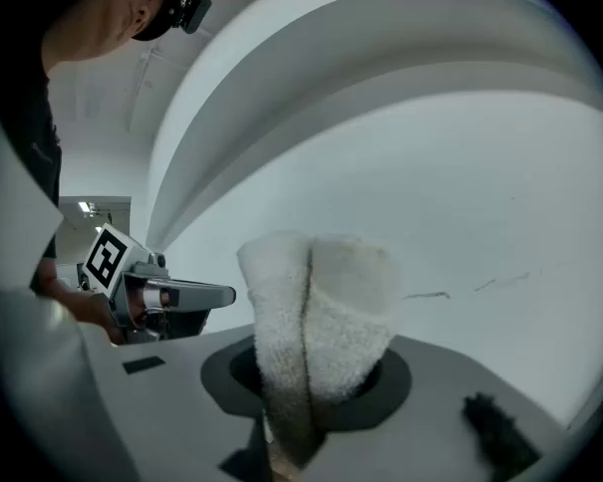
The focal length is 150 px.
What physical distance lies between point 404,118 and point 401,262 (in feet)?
0.825

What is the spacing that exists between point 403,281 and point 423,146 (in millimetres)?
225

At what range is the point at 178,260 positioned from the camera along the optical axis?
82.5cm

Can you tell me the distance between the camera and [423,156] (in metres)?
0.179

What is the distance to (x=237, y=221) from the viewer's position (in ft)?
1.372

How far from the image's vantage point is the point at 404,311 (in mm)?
212

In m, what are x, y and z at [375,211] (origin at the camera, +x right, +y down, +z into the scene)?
(0.122, -0.050, 0.230)

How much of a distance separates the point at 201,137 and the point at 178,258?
2.632ft

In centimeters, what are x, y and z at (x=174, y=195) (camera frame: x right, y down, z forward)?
(-62.0, -22.4, 60.4)

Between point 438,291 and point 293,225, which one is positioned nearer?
point 438,291

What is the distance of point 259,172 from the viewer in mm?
360

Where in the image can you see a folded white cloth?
(323, 313)

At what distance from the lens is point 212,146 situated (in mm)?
397

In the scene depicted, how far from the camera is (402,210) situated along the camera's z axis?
0.207 metres

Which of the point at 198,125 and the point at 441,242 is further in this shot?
the point at 198,125

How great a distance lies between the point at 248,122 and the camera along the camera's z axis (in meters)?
0.345

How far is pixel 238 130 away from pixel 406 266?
0.526m

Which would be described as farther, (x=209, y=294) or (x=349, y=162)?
(x=349, y=162)
